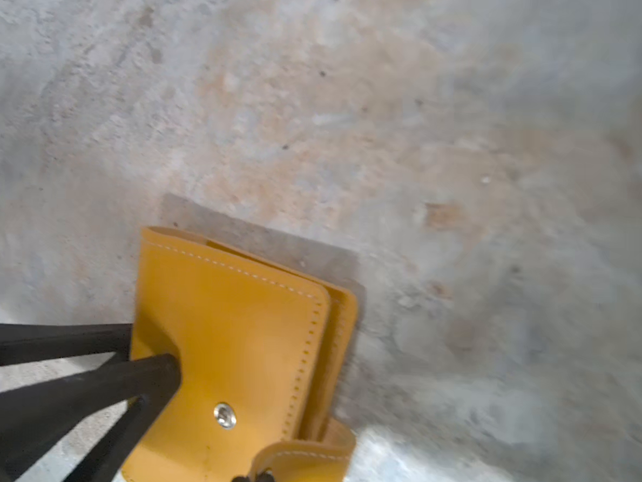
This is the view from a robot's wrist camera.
Q: distance between the surface at (296, 12) and the surface at (348, 181)? Round it. Answer: 0.05 m
What is the distance between the camera and the surface at (348, 181)? Round it. Answer: 0.12 m
what depth is the surface at (124, 281) at
Round it. Answer: 0.15 m
Estimate the camera's range to the surface at (445, 105). Round it. Answer: 0.11 m
distance camera the surface at (76, 26)
Round it. Answer: 0.15 m
The surface at (423, 416) closer than 0.06 m to the lens? Answer yes or no. Answer: no
Find the depth of the surface at (530, 288). Round it. Answer: 0.11 m
Estimate depth: the surface at (296, 12). Round it. Answer: 0.12 m
